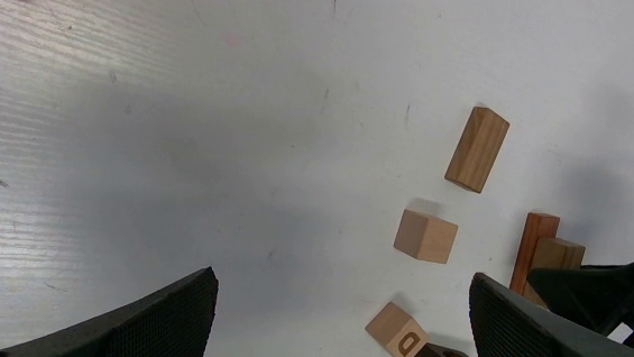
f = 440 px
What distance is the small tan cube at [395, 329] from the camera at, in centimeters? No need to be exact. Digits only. 32
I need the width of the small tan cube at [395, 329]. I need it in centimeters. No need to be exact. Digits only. 4
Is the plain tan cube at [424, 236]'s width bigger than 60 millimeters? no
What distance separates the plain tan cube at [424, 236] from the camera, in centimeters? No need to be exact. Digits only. 31
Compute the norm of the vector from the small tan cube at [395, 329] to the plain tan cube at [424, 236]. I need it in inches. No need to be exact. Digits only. 3
